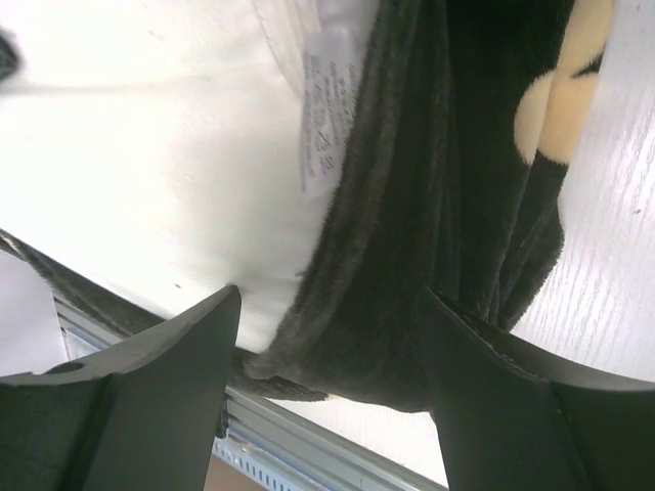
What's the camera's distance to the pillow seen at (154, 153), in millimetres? 125 mm
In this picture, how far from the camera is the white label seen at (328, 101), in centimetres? 12.3 cm
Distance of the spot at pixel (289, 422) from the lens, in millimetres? 428 mm
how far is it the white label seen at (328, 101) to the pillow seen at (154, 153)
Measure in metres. 0.058 m
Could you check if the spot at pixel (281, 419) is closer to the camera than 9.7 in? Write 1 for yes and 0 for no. 0
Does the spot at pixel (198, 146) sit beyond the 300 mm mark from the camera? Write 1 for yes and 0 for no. 0
